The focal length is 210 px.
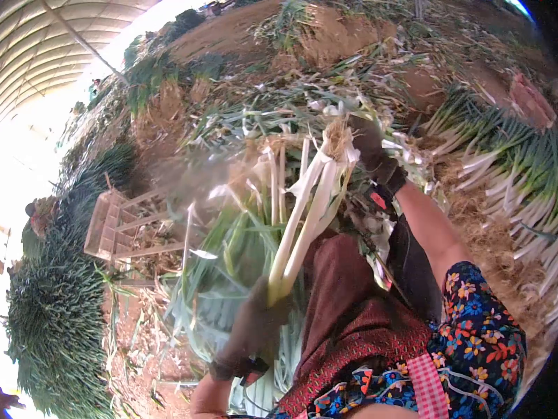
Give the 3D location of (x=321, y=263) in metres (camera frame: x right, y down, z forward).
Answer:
(0.113, 0.142, 0.544)

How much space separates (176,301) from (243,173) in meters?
0.566

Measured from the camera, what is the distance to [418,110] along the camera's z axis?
1.099 meters

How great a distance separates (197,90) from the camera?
1707 millimetres

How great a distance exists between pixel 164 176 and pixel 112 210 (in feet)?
1.595

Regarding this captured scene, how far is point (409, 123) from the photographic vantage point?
106.2 centimetres

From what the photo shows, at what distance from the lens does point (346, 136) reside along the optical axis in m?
0.360

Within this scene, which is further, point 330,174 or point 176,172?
point 176,172

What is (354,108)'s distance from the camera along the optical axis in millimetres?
873

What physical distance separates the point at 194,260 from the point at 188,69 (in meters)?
2.049

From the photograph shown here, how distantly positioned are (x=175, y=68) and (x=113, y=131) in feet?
5.656

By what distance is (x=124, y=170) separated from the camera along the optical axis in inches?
63.89

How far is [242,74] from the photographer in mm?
1721

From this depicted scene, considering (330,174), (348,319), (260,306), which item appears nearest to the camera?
(260,306)

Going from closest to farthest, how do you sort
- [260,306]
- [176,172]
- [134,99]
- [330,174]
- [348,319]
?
[260,306] → [330,174] → [348,319] → [176,172] → [134,99]

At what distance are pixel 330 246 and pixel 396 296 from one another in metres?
0.228

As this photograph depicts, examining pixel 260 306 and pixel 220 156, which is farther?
pixel 220 156

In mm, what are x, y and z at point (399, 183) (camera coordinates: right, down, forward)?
(217, -44, 340)

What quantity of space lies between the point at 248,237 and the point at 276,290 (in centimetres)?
40.5

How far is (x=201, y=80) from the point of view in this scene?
1.730 metres

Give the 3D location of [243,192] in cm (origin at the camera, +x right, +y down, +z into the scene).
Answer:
(-12.6, -6.2, 75.8)

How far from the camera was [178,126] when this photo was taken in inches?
67.95

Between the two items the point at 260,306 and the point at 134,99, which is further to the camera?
the point at 134,99
